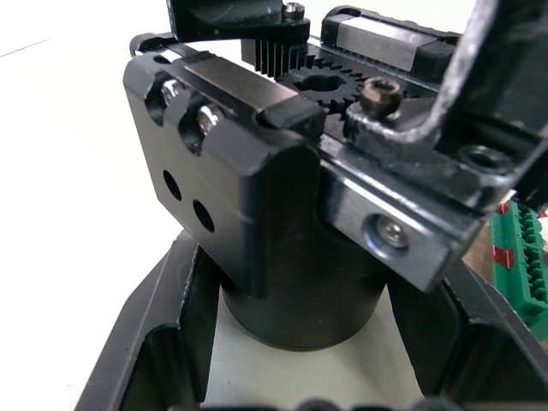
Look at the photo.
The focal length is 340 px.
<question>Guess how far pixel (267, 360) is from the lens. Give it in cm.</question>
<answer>8.5 cm</answer>
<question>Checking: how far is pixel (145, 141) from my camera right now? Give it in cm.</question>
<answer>6.3 cm</answer>
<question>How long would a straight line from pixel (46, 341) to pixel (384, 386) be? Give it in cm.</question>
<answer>8.4 cm</answer>
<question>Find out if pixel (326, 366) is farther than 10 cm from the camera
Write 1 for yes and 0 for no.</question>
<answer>0</answer>
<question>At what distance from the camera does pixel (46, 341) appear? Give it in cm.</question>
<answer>8.4 cm</answer>
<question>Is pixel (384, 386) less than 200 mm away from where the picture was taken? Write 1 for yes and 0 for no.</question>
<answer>1</answer>
